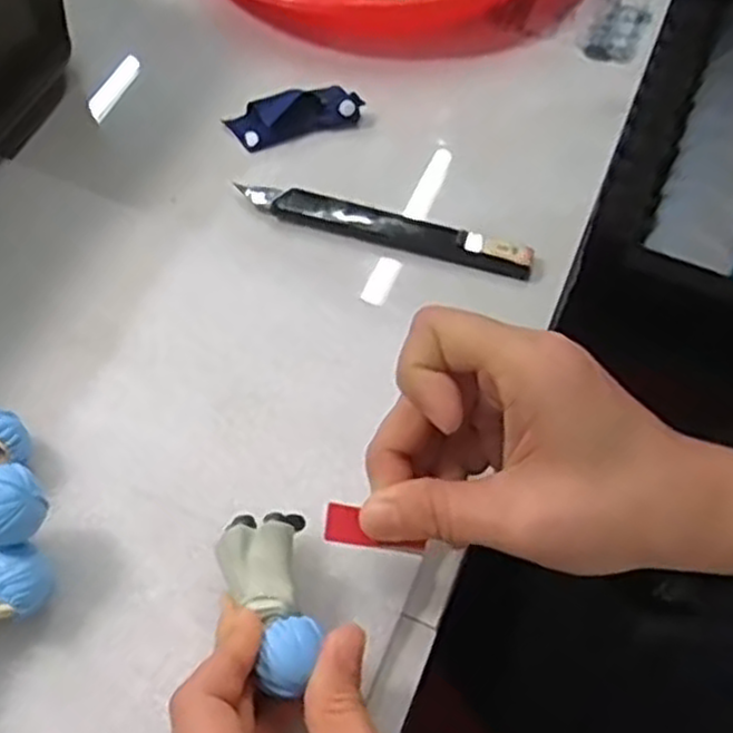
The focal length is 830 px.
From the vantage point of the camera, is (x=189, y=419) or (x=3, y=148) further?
(x=3, y=148)

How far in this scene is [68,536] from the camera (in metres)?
0.305

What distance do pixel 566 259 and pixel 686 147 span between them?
0.353 m

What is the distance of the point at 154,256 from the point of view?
37.3 centimetres

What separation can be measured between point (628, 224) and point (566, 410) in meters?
0.416

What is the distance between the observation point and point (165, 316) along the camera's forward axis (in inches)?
14.05

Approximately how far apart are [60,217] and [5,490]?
16.6 centimetres

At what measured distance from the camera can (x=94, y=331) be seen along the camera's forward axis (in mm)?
351

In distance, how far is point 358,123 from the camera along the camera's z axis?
428 mm

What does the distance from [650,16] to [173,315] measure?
1.066 ft

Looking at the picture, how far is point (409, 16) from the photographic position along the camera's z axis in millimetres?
444

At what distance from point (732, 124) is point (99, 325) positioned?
56.4 centimetres

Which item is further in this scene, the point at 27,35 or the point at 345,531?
the point at 27,35

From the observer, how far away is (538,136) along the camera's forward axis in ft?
1.435

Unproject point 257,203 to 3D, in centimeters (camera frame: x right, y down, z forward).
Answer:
(-5.4, -7.8, 39.4)

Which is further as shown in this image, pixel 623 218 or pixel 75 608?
pixel 623 218

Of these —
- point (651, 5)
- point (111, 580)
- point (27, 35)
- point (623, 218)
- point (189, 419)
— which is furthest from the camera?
point (623, 218)

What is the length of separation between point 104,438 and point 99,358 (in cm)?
3.8

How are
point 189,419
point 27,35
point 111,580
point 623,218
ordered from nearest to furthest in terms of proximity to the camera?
1. point 111,580
2. point 189,419
3. point 27,35
4. point 623,218

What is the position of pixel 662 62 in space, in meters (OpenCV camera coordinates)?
(0.241, -0.253, 0.732)

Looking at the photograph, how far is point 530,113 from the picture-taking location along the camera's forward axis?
44.4 centimetres

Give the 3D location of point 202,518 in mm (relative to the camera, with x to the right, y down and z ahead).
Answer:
(-65, 59, 311)

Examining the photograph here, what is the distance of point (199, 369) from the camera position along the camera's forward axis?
34.5cm
